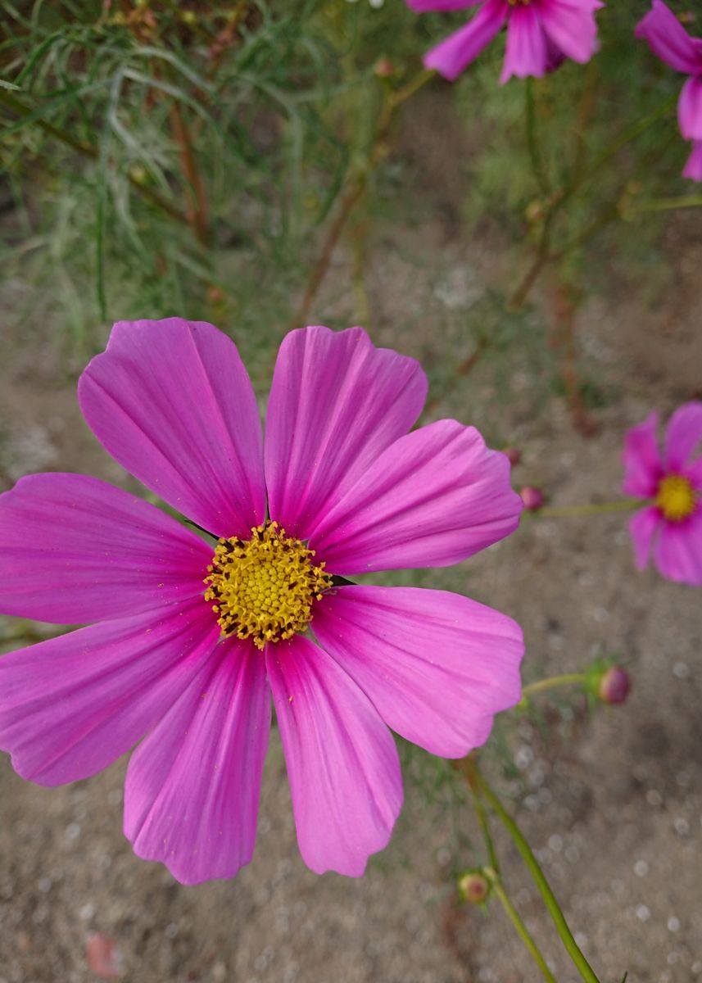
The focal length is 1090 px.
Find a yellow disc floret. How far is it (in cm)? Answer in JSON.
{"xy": [264, 585], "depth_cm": 13.6}
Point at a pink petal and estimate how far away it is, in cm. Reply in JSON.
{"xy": [202, 770], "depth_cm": 13.2}
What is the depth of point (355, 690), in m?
0.134
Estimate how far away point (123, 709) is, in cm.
13.1
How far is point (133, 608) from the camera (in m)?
0.133
